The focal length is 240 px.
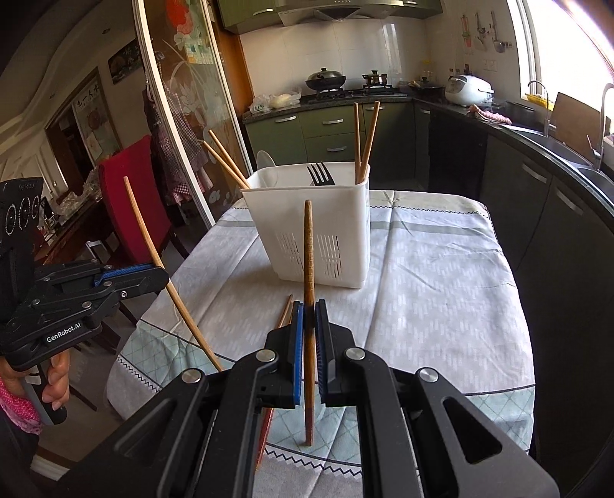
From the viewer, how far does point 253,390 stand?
63mm

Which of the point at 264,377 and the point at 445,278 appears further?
the point at 445,278

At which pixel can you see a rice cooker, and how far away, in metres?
(468, 90), 0.887 metres

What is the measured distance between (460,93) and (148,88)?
1752mm

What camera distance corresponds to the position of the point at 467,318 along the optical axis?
0.242m

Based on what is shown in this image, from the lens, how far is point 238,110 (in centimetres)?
155.6

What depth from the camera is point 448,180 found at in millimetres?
1193

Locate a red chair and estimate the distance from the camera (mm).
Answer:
(146, 185), 986 mm

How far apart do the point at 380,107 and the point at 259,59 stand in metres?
1.194

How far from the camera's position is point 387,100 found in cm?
136.7

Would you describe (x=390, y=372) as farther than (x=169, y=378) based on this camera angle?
No

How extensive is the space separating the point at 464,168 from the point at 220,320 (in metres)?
1.272

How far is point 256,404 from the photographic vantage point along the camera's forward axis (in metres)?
0.060

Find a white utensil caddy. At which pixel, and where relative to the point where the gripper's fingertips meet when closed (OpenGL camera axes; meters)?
(342, 220), offset (0.038, 0.070, -0.113)

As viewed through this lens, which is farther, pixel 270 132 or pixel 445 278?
pixel 270 132

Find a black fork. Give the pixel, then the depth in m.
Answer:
[321,174], 0.276 m

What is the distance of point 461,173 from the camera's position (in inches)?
40.10

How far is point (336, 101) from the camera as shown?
4.677ft

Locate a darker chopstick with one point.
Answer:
(308, 253)

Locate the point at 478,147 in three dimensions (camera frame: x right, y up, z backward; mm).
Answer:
(796, 484, -787)

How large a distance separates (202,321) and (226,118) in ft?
4.755

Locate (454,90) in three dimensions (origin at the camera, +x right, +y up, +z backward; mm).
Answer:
(918, 1003, -972)
